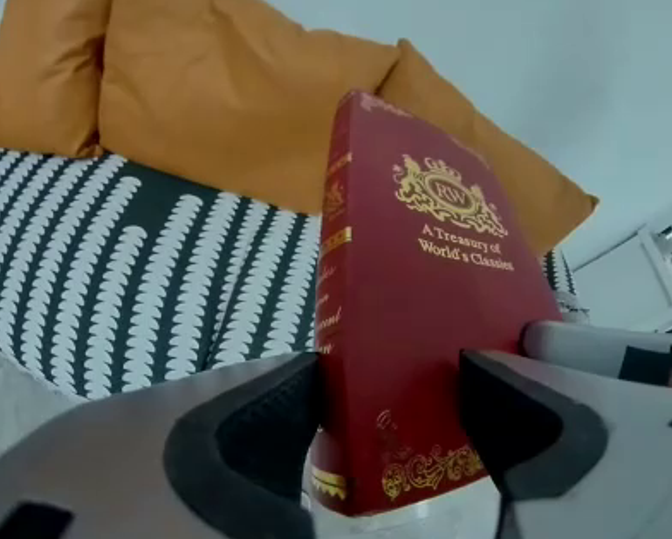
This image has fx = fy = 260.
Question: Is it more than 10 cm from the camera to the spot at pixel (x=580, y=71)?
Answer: Yep.

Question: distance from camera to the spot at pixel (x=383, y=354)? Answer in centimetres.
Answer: 9.4 cm.

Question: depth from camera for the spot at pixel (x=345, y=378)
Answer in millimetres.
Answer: 87 mm.

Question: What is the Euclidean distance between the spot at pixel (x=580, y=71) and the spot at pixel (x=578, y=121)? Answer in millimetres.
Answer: 150 mm.

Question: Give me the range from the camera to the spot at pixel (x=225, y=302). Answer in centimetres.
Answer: 42.0 cm.

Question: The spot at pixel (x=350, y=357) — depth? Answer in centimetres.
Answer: 8.9 cm.

